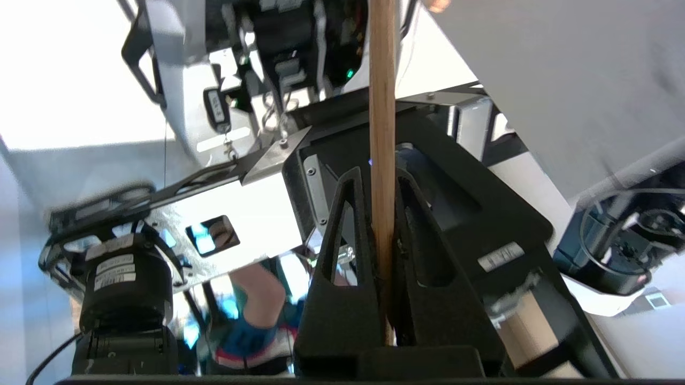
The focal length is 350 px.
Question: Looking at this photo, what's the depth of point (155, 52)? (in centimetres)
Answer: 55.2 centimetres

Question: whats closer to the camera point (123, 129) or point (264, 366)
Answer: point (123, 129)

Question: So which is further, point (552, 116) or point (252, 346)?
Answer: point (252, 346)

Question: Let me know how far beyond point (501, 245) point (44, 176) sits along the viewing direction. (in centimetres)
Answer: 60.8 centimetres

